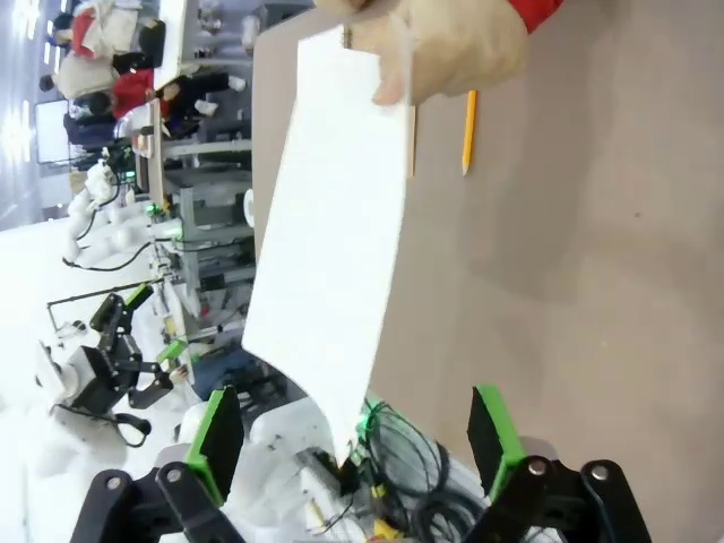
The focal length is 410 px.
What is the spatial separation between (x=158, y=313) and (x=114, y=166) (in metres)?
0.99

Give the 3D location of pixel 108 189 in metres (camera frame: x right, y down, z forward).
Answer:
(-1.385, -0.496, 1.894)

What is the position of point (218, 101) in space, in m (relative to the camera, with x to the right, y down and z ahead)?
(-1.172, -1.464, 2.985)

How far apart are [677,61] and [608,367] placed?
0.26m

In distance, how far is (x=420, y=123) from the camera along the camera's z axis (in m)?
0.44

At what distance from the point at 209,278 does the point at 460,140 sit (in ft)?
7.90

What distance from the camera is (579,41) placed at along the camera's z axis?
0.872 ft

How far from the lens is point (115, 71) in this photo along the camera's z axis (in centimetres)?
267.6

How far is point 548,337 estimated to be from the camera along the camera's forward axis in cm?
35.6

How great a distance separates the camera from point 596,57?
0.848ft

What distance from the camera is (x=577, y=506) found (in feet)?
0.27

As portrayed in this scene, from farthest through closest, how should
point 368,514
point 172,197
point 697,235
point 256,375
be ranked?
1. point 256,375
2. point 172,197
3. point 368,514
4. point 697,235

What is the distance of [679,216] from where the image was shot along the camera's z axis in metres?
0.24

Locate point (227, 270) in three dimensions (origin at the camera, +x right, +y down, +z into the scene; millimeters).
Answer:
(-891, -65, 2614)

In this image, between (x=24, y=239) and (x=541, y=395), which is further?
(x=24, y=239)

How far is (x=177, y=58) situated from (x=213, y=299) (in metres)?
1.92

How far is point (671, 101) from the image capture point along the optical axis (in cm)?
22.0

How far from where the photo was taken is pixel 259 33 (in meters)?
1.68

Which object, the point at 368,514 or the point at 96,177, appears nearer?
the point at 368,514

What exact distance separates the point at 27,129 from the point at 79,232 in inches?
136.86

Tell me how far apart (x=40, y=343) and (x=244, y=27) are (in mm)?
1953

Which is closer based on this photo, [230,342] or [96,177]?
[96,177]

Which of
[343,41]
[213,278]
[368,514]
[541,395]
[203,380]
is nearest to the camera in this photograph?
[541,395]
